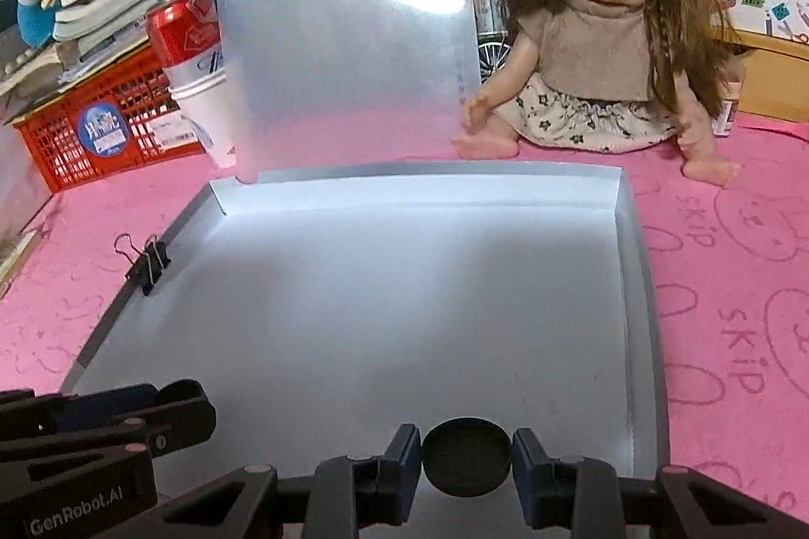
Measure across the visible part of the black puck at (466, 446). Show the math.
Actual span: about 2.6 cm
Edge pixels: (466, 418), (466, 497)
Apparent span = 497 - 418 = 79 px
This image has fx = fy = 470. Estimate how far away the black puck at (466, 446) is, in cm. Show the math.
Depth = focal length * actual span / apparent span = 470 * 2.6 / 79 = 15.5 cm
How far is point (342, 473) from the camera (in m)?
0.087
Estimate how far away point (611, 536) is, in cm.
6.5
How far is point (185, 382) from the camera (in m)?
0.191
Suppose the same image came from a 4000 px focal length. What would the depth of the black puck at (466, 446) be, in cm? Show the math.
Depth = focal length * actual span / apparent span = 4000 * 2.6 / 79 = 131.6 cm
